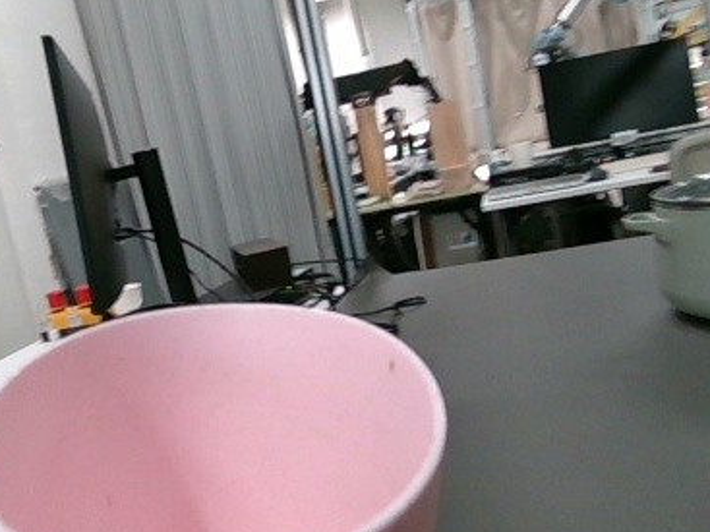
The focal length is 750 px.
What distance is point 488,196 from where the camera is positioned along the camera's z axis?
2.704 metres

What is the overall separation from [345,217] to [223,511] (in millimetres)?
1394

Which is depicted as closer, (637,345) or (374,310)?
(637,345)

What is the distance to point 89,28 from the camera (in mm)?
2686

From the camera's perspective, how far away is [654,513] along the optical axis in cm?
50.4

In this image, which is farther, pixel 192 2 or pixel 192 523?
pixel 192 2

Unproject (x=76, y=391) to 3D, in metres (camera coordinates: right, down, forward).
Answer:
(-0.048, 0.022, 0.126)

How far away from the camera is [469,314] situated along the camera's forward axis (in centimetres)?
110.3

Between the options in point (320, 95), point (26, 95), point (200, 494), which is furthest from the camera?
point (26, 95)

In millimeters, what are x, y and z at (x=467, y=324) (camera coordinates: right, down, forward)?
(153, 81, 1055)

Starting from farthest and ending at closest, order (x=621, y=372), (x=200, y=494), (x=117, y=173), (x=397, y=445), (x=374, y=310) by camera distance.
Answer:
(x=374, y=310) > (x=117, y=173) > (x=621, y=372) > (x=200, y=494) > (x=397, y=445)

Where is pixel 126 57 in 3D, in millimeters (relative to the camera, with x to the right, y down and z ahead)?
(-833, -761, 2681)

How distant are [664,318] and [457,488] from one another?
0.452 metres

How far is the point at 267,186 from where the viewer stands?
267.9 cm

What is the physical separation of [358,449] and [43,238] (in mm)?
2387

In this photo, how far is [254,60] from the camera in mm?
2599

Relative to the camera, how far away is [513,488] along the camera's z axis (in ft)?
1.872

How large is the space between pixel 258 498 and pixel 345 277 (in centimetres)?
134.8

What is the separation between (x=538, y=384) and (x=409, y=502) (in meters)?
0.710

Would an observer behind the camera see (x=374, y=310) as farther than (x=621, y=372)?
Yes

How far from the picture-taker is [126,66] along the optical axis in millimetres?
2689

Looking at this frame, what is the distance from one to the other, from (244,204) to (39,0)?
97.5cm

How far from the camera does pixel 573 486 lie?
55.6 centimetres
